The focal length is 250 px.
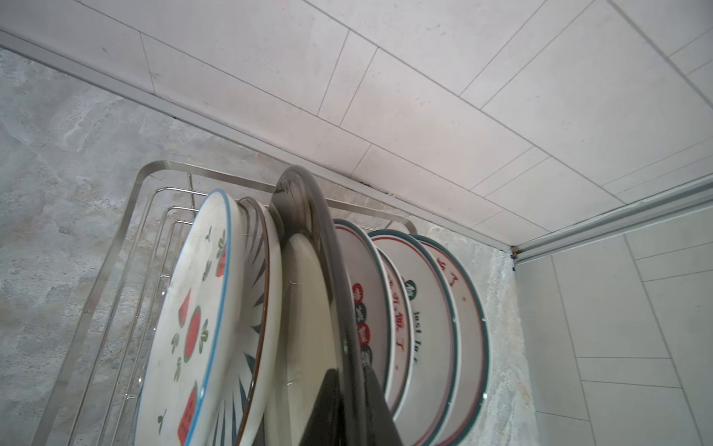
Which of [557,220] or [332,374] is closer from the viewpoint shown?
[332,374]

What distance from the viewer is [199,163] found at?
36.0 cm

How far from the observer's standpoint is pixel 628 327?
16.75 inches

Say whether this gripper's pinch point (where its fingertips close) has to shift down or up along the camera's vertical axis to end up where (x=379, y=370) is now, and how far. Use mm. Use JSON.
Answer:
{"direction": "down", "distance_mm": 28}

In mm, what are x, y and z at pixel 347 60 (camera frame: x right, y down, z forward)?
(5, -210, 311)

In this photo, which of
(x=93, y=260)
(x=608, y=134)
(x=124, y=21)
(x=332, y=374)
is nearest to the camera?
(x=332, y=374)

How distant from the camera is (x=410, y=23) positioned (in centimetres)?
27.0

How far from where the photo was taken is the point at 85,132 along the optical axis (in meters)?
0.315

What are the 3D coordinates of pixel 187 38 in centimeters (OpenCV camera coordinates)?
(-19.5, -23.7, 31.4)

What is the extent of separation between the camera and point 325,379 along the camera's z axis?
0.085 meters

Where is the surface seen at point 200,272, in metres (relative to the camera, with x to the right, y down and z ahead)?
(-0.132, 0.028, 0.231)

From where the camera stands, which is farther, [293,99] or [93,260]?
[293,99]

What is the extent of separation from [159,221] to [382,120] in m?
0.331

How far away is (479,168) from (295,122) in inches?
12.55

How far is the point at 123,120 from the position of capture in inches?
13.33

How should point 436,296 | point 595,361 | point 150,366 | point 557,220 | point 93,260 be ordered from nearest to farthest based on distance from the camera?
point 436,296 → point 150,366 → point 93,260 → point 595,361 → point 557,220

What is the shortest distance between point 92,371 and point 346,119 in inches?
16.16

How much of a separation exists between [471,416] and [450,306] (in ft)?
0.251

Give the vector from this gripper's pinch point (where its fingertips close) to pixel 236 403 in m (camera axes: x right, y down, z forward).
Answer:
(-0.049, 0.020, 0.022)

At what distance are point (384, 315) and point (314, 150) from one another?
0.346 m

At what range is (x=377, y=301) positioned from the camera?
0.584ft

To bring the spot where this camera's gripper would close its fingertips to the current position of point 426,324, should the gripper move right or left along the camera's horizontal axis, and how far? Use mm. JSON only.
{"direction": "right", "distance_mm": 74}

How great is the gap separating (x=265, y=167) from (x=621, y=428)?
2.285 feet

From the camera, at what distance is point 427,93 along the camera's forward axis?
33.2 centimetres

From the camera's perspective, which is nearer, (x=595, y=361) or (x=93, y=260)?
(x=93, y=260)

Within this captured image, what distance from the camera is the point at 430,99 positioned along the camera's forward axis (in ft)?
1.114

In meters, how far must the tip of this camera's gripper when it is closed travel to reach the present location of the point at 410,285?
0.162
